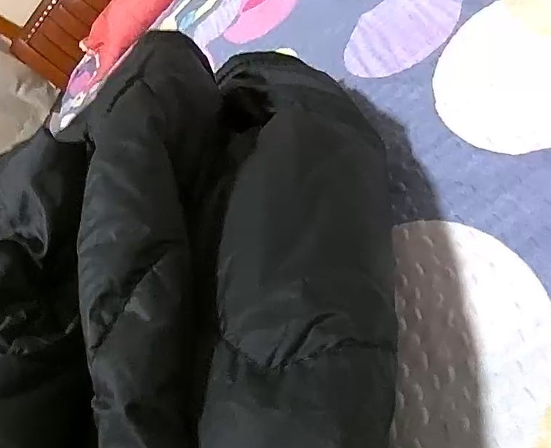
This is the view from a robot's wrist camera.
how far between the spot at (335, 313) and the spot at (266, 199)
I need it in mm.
39
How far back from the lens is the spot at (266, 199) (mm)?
123
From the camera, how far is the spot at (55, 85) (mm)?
1714
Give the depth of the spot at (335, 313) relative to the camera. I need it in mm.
99
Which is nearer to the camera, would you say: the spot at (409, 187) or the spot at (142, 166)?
spot at (142, 166)
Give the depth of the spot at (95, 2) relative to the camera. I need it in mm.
1528
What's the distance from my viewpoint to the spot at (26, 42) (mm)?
1582
